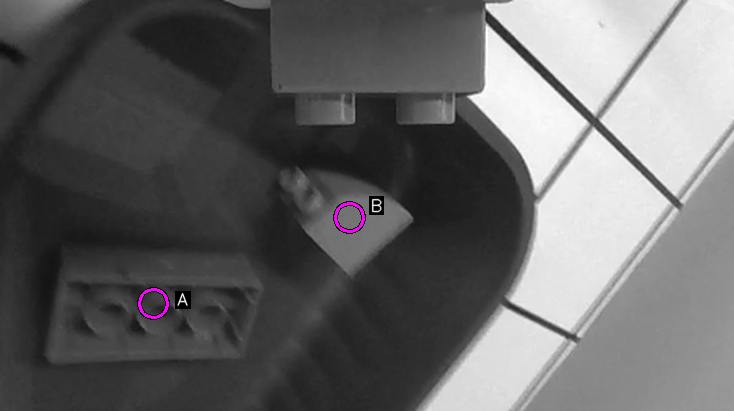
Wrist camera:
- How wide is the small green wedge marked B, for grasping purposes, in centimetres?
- 2.8 cm.
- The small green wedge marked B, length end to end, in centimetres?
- 4.0 cm.
